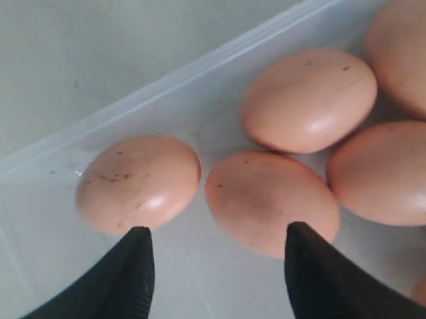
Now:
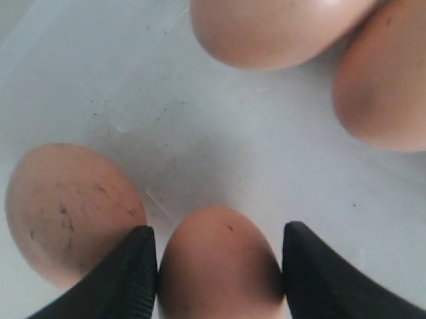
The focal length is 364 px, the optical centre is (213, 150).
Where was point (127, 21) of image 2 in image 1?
[182, 94]
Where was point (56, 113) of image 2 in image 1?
[106, 138]
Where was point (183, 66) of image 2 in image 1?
[211, 134]
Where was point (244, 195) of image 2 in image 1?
[227, 235]
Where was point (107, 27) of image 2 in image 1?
[167, 93]
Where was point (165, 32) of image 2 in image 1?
[206, 109]
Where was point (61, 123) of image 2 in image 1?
[107, 147]
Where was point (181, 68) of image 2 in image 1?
[209, 135]
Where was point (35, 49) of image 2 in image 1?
[108, 90]
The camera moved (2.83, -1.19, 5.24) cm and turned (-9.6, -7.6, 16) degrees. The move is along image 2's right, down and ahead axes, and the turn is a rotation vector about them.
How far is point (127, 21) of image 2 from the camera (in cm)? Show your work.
Match in image 1: (182, 94)
Lens distortion: small
Without the rotation = (182, 94) rotated by (9.6, 7.6, -16) degrees = (206, 35)
Parallax in x = 206 - 127 = 79 px
Pixels from centre = 206 - 213 = -7 px
Depth = (focal length * move right - pixels from centre * move ahead) / parallax = (364 * 2.83 - (-7) * 5.24) / 79 = (1030.12 - (-36.68)) / 79 = 1066.8 / 79 = 13.5 cm
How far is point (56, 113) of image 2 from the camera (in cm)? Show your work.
Match in image 1: (106, 138)
Lens distortion: small
Without the rotation = (106, 138) rotated by (9.6, 7.6, -16) degrees = (148, 101)
Parallax in x = 148 - 56 = 92 px
Pixels from centre = 148 - 213 = -65 px
Depth = (focal length * move right - pixels from centre * move ahead) / parallax = (364 * 2.83 - (-65) * 5.24) / 92 = (1030.12 - (-340.6)) / 92 = 1370.72 / 92 = 14.9 cm
